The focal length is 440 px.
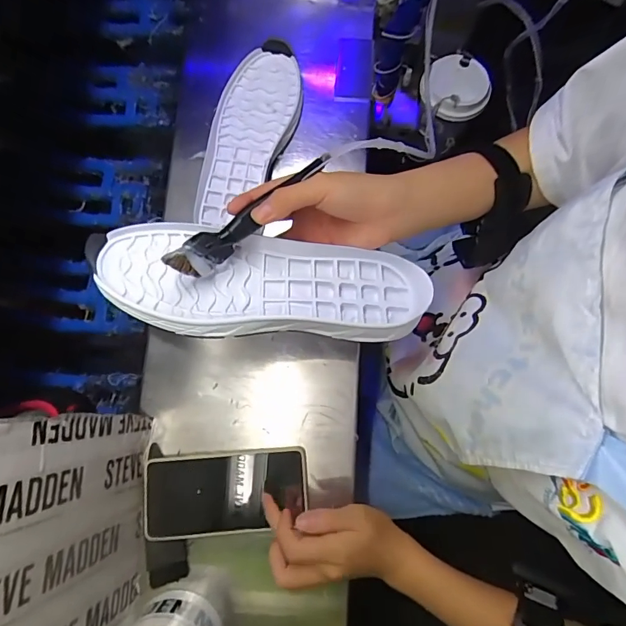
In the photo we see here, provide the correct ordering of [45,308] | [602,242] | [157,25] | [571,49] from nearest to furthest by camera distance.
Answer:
[602,242] < [45,308] < [157,25] < [571,49]

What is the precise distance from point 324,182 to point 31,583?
36.8cm

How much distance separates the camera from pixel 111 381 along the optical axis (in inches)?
20.83

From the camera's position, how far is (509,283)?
353 millimetres

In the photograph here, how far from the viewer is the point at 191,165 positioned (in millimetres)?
545

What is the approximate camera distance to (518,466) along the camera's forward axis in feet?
0.96

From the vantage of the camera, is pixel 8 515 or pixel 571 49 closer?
pixel 8 515

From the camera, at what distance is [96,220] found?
0.57 meters

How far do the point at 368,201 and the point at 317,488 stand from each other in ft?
0.99

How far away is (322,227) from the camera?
1.260 feet

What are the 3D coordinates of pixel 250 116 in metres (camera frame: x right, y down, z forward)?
(-0.078, -0.243, 0.544)

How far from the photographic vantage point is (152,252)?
0.36m

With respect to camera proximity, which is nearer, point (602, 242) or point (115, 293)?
point (602, 242)

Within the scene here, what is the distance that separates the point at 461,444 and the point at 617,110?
27.6 centimetres

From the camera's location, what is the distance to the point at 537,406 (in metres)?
0.29

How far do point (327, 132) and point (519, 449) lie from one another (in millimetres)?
419

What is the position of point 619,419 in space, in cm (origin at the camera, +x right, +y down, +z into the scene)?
(16.2, 5.6, 23.2)

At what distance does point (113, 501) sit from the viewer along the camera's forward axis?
1.357ft

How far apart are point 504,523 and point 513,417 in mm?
291

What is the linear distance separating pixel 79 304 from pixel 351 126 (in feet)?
1.33

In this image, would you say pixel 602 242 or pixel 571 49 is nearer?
pixel 602 242

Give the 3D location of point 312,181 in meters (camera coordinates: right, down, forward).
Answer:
(-0.001, -0.102, 0.338)

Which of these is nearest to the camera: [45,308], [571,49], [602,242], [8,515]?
[602,242]
